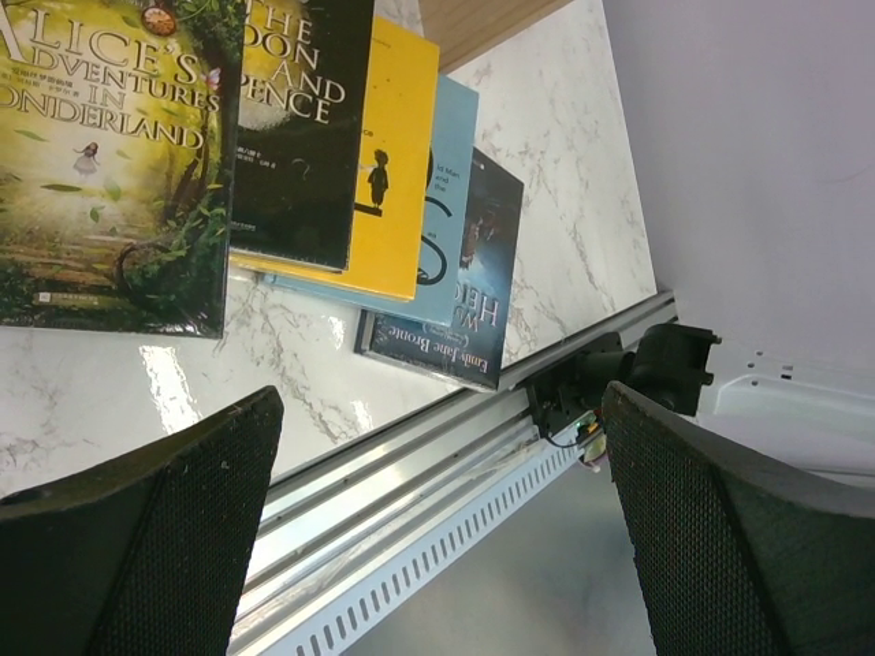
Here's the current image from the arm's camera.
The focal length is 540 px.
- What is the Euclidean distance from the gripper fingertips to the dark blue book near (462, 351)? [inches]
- About 12.6 inches.
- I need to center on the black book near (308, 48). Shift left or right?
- Left for the black book near (308, 48).
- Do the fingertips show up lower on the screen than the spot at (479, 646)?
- No.
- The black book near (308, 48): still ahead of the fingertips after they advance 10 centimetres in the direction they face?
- yes
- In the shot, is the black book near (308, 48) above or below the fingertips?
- The black book near (308, 48) appears above the fingertips in the shot.
